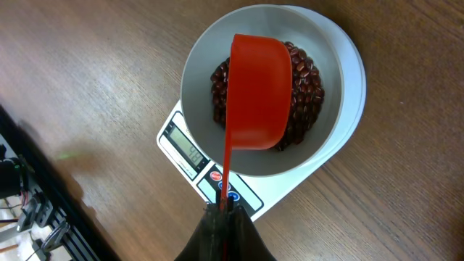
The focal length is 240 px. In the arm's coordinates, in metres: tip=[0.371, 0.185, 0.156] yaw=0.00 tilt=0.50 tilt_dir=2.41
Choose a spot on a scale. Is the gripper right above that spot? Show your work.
Scale: pixel (257, 192)
Where the gripper would land: (273, 167)
Error right in the image ≈ -0.029 m
Error up in the image ≈ -0.044 m
Image right, in the arm's axes = (cos(yaw), sin(yaw)) = (cos(0.00), sin(0.00)) = (1.000, 0.000)
Image up, in the arm's axes = (-sin(yaw), cos(yaw)) = (0.000, 1.000)
Move = error right * image right + error up * image up = -0.029 * (1.000, 0.000) + (-0.044) * (0.000, 1.000) = (-0.029, -0.044) m
New position = tip + move = (0.371, 0.185) + (-0.029, -0.044) = (0.342, 0.141) m
Distance to move = sqrt((-0.029)^2 + (-0.044)^2) = 0.053 m
Lined up (within 0.02 m)? 0.053 >= 0.02, so no
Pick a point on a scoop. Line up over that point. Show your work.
Scoop: pixel (259, 65)
Where the gripper would land: (273, 167)
Error right in the image ≈ 0.010 m (as if seen from straight overhead; perspective puts the point's pixel left of the landing spot)
Error up in the image ≈ 0.060 m
Image right, in the arm's axes = (cos(yaw), sin(yaw)) = (cos(0.00), sin(0.00)) = (1.000, 0.000)
Image up, in the arm's axes = (-sin(yaw), cos(yaw)) = (0.000, 1.000)
Move = error right * image right + error up * image up = 0.010 * (1.000, 0.000) + 0.060 * (0.000, 1.000) = (0.010, 0.060) m
New position = tip + move = (0.371, 0.185) + (0.010, 0.060) = (0.381, 0.245) m
Distance to move = sqrt(0.010^2 + 0.060^2) = 0.061 m
Lined up already (within 0.02 m)? 0.061 >= 0.02, so no
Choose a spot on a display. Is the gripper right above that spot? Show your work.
Display: pixel (187, 148)
Where the gripper would land: (273, 167)
Error right in the image ≈ -0.115 m
Error up in the image ≈ -0.005 m (as if seen from straight overhead; perspective puts the point's pixel above the landing spot)
Image right, in the arm's axes = (cos(yaw), sin(yaw)) = (cos(0.00), sin(0.00)) = (1.000, 0.000)
Image up, in the arm's axes = (-sin(yaw), cos(yaw)) = (0.000, 1.000)
Move = error right * image right + error up * image up = -0.115 * (1.000, 0.000) + (-0.005) * (0.000, 1.000) = (-0.115, -0.005) m
New position = tip + move = (0.371, 0.185) + (-0.115, -0.005) = (0.256, 0.180) m
Distance to move = sqrt((-0.115)^2 + (-0.005)^2) = 0.115 m
Lined up (within 0.02 m)? 0.115 >= 0.02, so no
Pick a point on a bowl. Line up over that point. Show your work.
Bowl: pixel (272, 21)
Where the gripper would land: (273, 167)
Error right in the image ≈ -0.004 m
Error up in the image ≈ 0.105 m
Image right, in the arm's axes = (cos(yaw), sin(yaw)) = (cos(0.00), sin(0.00)) = (1.000, 0.000)
Image up, in the arm's axes = (-sin(yaw), cos(yaw)) = (0.000, 1.000)
Move = error right * image right + error up * image up = -0.004 * (1.000, 0.000) + 0.105 * (0.000, 1.000) = (-0.004, 0.105) m
New position = tip + move = (0.371, 0.185) + (-0.004, 0.105) = (0.367, 0.290) m
Distance to move = sqrt((-0.004)^2 + 0.105^2) = 0.105 m
Lined up already (within 0.02 m)? 0.105 >= 0.02, so no
